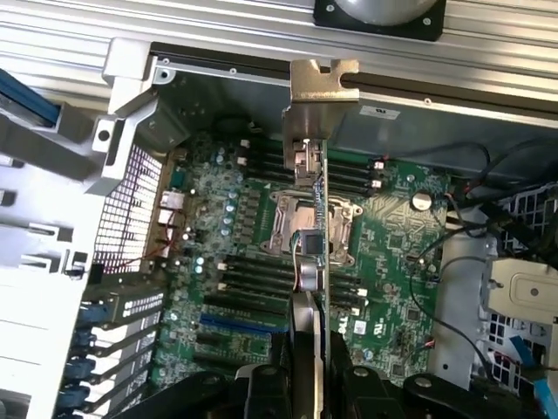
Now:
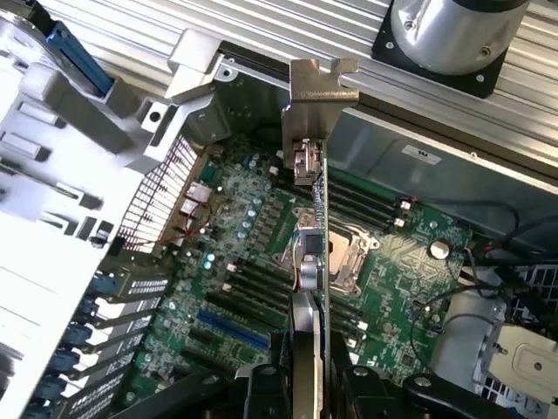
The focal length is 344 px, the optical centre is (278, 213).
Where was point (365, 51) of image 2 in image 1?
[308, 19]
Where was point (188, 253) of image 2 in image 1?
[177, 262]
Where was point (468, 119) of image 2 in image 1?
[424, 65]
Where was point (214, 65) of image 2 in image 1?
[150, 69]
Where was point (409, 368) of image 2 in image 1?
[416, 322]
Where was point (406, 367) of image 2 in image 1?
[413, 321]
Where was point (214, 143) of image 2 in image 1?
[177, 147]
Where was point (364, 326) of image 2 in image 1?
[365, 293]
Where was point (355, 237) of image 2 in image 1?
[337, 208]
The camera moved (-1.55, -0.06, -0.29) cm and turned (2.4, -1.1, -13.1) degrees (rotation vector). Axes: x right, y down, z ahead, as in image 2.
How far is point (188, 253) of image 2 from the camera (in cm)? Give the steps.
In image 1: (177, 262)
Lens distortion: small
Corrected for the turn = (177, 262) rotated by (-2.4, 1.1, 13.1) degrees = (173, 253)
Disparity in x = 173 - 188 = -15 px
Pixels from centre = 173 - 278 = -105 px
Depth = (focal length * move right - pixels from centre * move ahead) / disparity = (344 * (-1.55) - (-105) * (-0.29)) / (-15) = (-533.2 - 30.45) / (-15) = -563.65 / (-15) = 37.6 cm
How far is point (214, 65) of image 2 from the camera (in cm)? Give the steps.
In image 1: (150, 69)
Lens distortion: small
Corrected for the turn = (150, 69) rotated by (-2.4, 1.1, 13.1) degrees = (193, 63)
Disparity in x = 193 - 214 = -21 px
Pixels from centre = 193 - 278 = -85 px
Depth = (focal length * move right - pixels from centre * move ahead) / disparity = (344 * (-1.55) - (-85) * (-0.29)) / (-21) = (-533.2 - 24.65) / (-21) = -557.85 / (-21) = 26.6 cm
